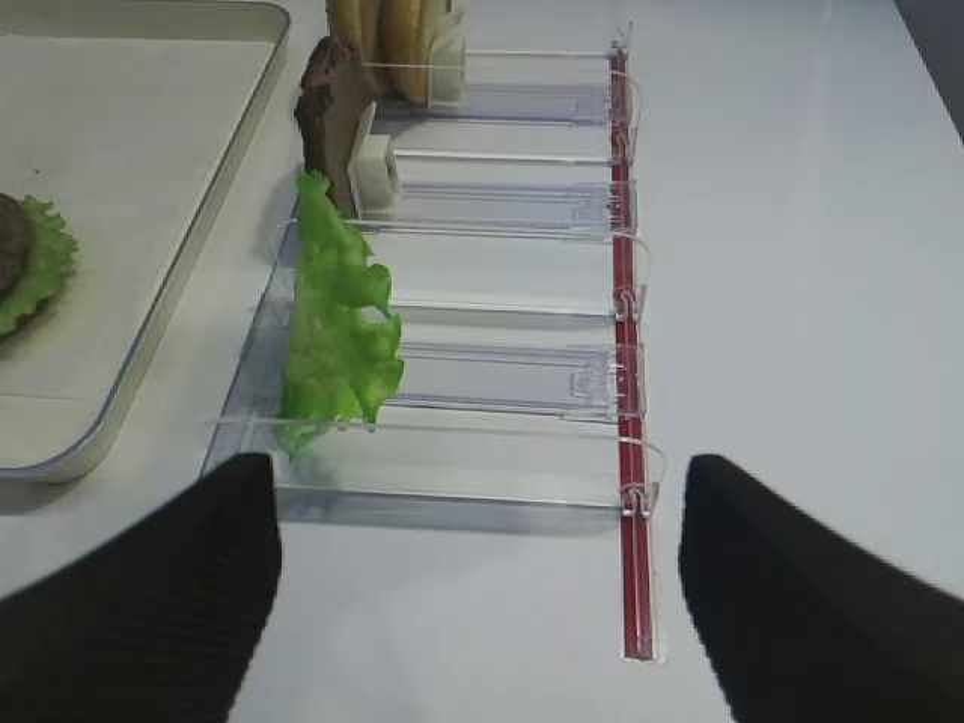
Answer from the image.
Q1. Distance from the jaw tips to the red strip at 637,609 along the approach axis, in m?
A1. 0.124 meters

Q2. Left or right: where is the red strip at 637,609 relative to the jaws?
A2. right

